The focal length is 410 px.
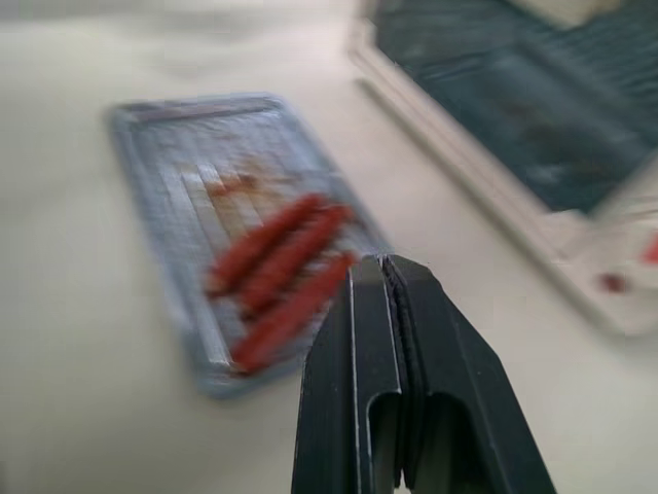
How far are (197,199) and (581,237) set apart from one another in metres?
0.255

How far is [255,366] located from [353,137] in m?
0.219

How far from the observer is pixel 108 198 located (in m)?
0.247

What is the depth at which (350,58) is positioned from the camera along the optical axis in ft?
1.405

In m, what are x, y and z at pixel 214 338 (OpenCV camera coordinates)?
(-0.055, 0.046, 0.204)

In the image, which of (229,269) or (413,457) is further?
(229,269)

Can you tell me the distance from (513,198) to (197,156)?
23.4 cm

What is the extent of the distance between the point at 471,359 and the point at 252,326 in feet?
0.534

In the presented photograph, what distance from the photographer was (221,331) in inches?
8.13

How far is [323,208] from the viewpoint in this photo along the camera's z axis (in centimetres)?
28.2

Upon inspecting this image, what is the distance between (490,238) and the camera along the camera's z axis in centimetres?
29.7

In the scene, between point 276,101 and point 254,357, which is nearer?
point 254,357

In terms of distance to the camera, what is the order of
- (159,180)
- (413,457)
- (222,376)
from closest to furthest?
(413,457) → (222,376) → (159,180)

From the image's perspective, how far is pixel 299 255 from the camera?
244 mm

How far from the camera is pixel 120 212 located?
241 mm

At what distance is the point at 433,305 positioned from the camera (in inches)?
2.79

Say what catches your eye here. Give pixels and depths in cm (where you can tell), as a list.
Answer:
- tray (176,154): 28.6 cm
- oven (534,124)

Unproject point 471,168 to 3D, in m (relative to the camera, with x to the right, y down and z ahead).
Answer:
(0.120, -0.064, 0.329)
